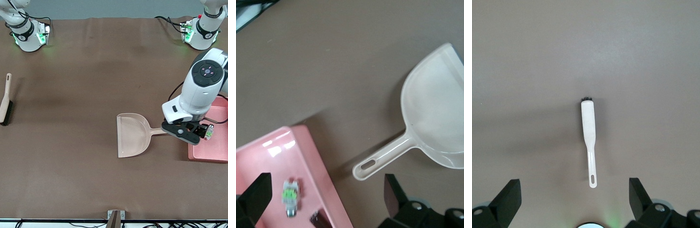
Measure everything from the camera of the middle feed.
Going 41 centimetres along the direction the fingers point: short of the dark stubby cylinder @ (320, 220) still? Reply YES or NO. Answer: NO
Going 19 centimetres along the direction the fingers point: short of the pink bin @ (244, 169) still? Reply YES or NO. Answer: YES
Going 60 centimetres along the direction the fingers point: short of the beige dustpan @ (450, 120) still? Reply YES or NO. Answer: NO
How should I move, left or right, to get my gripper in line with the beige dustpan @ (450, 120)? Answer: For the beige dustpan @ (450, 120), it's right.
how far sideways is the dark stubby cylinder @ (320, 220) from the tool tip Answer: It's 37 millimetres to the left.
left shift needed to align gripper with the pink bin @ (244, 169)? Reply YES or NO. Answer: YES
